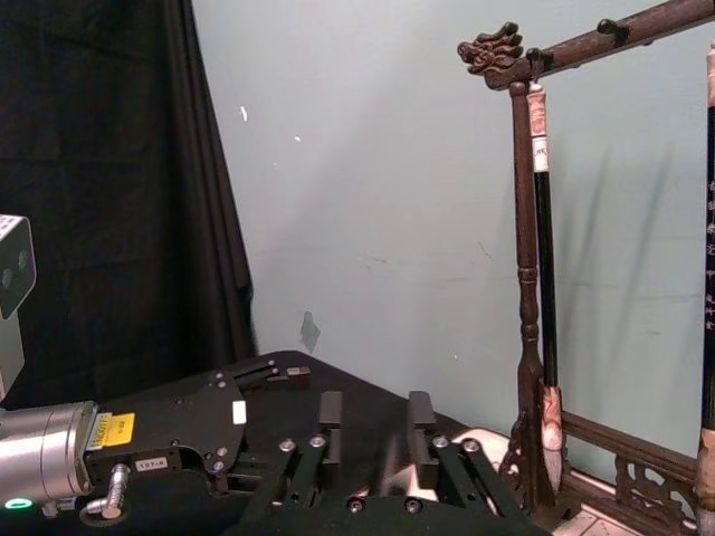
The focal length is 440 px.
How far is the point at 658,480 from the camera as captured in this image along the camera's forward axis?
0.256m

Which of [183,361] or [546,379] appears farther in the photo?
[183,361]

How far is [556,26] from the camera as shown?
1.154 feet

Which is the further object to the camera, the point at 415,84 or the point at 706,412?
the point at 415,84

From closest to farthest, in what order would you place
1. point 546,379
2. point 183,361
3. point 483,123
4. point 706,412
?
point 706,412
point 546,379
point 483,123
point 183,361

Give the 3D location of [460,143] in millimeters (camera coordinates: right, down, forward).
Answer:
(109, -129, 452)

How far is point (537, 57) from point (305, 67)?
0.459 m

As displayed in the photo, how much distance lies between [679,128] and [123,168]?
855 millimetres

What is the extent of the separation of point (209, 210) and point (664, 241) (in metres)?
0.781

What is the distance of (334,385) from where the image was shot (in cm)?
64.9

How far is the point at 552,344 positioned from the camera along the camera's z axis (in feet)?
0.900

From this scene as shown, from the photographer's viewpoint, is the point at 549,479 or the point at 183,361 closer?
the point at 549,479

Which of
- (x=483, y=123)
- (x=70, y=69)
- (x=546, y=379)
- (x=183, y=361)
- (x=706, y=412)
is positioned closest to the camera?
(x=706, y=412)

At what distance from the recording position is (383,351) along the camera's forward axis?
0.613m

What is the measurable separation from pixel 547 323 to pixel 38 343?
2.732 feet

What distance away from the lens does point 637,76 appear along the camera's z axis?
1.030 feet

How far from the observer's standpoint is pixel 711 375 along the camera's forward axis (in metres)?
0.208

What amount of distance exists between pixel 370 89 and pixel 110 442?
461 millimetres

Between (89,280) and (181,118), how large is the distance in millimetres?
354

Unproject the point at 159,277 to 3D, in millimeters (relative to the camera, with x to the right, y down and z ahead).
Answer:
(-395, 18, 886)

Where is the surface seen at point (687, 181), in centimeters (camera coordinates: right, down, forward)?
(23.0, -6.0, 30.1)

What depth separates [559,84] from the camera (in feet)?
1.177

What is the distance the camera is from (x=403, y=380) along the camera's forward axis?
0.587 m
